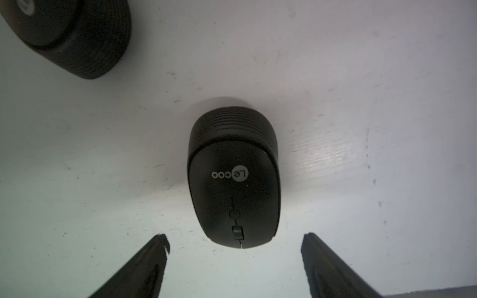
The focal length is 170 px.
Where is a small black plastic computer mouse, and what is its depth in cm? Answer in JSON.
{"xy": [232, 163], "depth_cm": 9.2}
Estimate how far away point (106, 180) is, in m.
0.138
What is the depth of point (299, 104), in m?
0.107
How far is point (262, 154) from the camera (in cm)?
9.0
